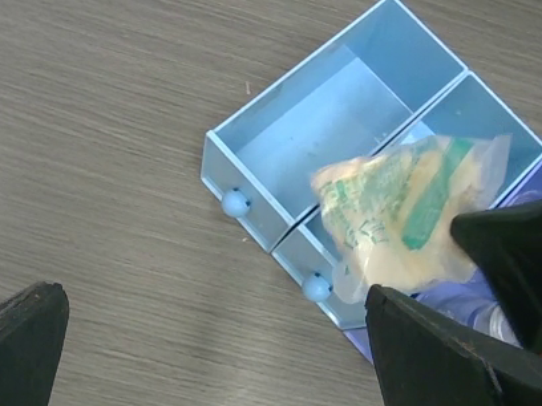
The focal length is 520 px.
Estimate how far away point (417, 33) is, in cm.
34.9
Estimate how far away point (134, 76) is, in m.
0.39
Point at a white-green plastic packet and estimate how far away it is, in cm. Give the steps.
Pixel: (389, 204)
Edges: (330, 233), (493, 200)
Size in the image = √((493 - 330)² + (233 - 200)²) = 166 px
Physical size ≈ 8.2 cm
Distance from the camera = focal length × physical size / size in the image = 520 × 8.2 / 166 = 25.7 cm
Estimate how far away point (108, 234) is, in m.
0.36
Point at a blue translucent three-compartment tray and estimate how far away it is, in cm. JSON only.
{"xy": [383, 85], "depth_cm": 40.7}
